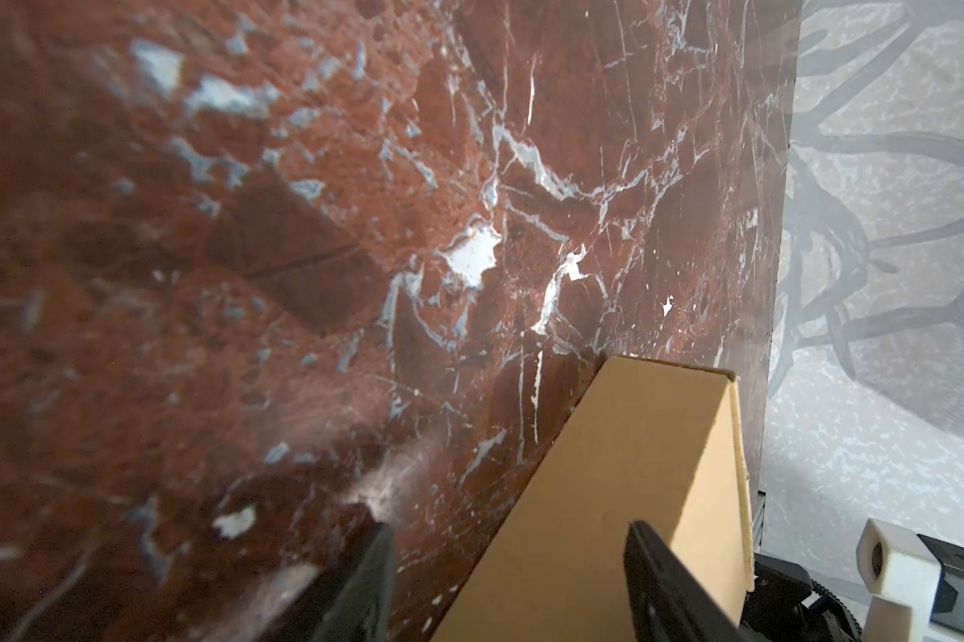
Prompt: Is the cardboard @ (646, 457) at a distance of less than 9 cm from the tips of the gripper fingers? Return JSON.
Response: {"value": true}

